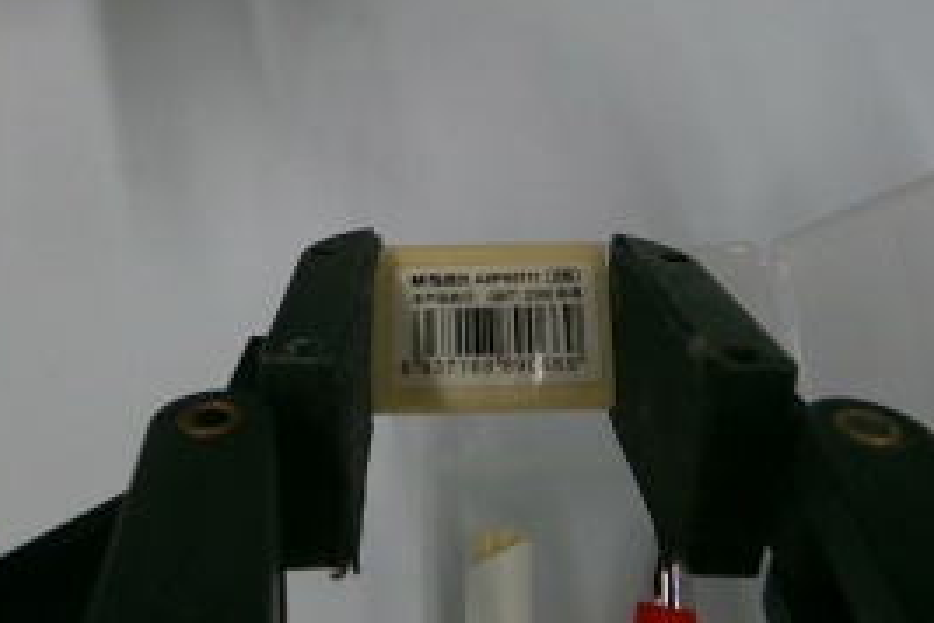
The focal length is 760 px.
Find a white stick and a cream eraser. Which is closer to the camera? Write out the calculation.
White stick: pixel (498, 589), depth ~ 14.4 cm
Cream eraser: pixel (491, 327), depth ~ 8.8 cm
Comparison: 8.8 < 14.4
Closer to the camera: cream eraser
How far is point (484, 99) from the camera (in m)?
0.196
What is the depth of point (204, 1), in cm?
20.9
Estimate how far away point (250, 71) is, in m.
0.201
